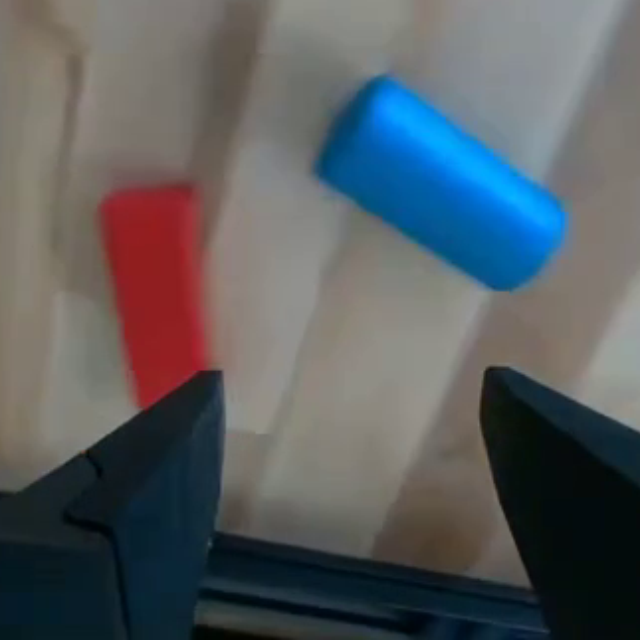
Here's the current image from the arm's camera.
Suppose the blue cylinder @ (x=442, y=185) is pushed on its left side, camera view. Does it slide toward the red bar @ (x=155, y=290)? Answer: no
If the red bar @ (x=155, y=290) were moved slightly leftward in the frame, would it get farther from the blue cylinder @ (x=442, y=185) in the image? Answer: yes
